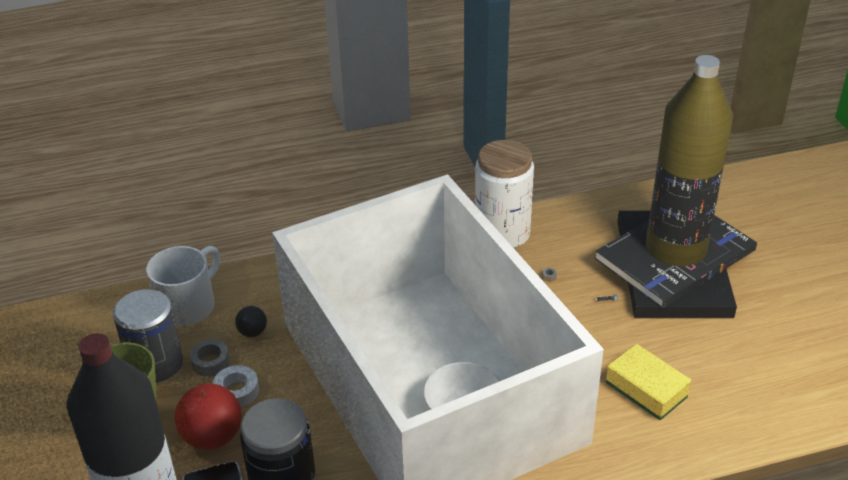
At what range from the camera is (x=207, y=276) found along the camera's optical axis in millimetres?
1562

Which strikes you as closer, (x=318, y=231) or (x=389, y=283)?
(x=318, y=231)

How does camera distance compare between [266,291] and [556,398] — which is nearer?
[556,398]

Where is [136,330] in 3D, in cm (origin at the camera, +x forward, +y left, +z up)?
(142.2, 36.5, -11.5)

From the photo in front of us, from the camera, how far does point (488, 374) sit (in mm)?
1453

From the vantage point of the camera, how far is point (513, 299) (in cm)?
144.6

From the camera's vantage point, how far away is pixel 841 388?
146.3cm

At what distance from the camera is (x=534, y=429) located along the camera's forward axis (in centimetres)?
132.1

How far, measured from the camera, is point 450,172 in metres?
3.142

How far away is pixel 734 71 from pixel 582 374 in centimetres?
244.6

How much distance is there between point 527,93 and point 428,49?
406 mm

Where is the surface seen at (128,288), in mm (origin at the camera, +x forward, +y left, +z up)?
(1636, 432, -71)

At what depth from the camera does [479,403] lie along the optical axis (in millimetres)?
1239

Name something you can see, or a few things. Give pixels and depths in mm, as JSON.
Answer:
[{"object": "jar", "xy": [506, 188], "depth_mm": 1603}]

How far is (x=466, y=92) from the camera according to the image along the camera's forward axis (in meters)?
3.082

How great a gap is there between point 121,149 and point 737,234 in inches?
83.18

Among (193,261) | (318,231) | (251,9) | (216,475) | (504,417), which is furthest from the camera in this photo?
(251,9)

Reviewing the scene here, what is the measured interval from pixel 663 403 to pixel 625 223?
365mm
